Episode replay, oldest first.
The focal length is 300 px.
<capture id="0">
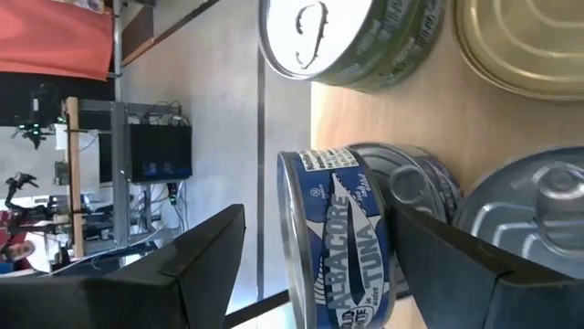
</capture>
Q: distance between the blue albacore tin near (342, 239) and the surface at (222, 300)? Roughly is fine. approximately 4 cm
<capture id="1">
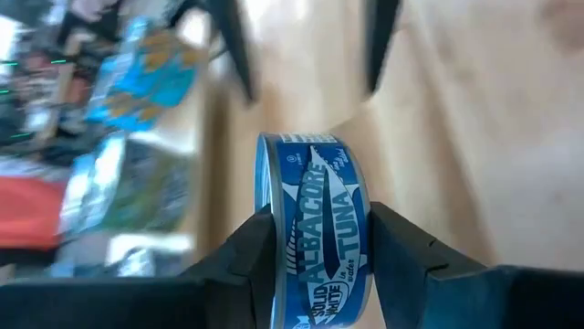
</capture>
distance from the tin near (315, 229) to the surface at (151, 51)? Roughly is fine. approximately 29 cm
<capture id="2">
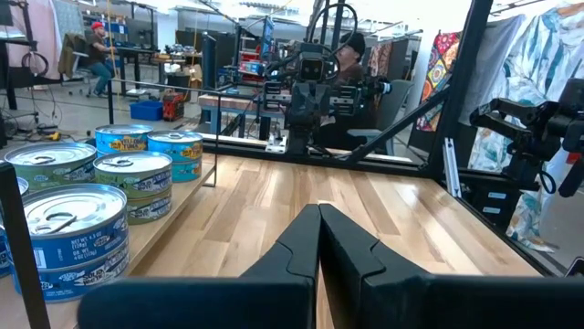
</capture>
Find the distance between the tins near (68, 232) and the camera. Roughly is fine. approximately 22 cm
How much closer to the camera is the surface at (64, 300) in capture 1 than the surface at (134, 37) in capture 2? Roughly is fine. 375 cm
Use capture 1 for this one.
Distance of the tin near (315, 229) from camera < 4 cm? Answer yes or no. no
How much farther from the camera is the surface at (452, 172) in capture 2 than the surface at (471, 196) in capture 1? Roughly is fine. 54 cm
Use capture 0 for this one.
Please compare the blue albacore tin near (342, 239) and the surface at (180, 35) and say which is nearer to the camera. the blue albacore tin near (342, 239)
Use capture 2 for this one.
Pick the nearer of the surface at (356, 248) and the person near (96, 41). the surface at (356, 248)
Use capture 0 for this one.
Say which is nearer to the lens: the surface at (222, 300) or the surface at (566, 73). the surface at (222, 300)
